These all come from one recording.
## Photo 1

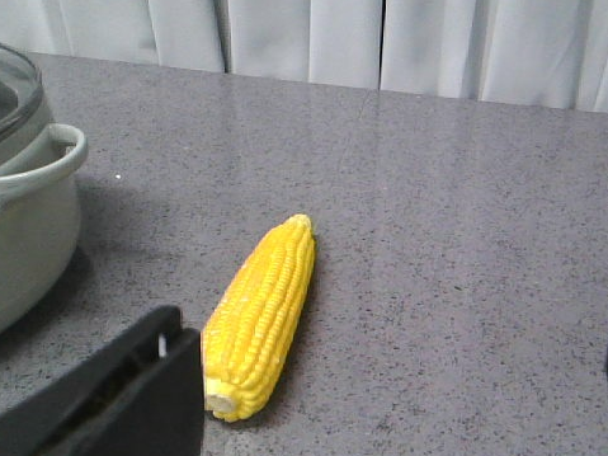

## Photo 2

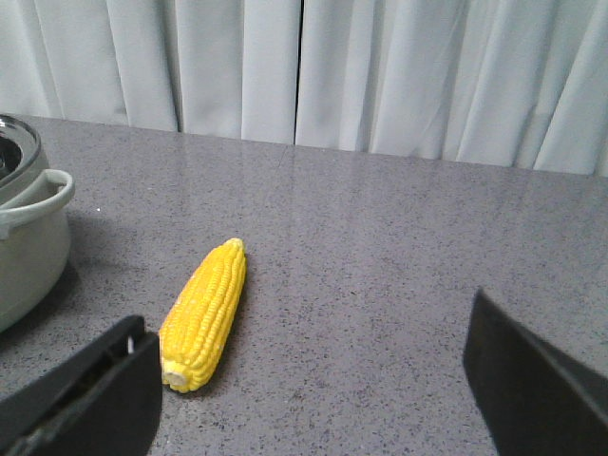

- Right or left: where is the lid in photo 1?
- Left
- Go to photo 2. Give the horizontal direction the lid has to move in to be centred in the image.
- Right
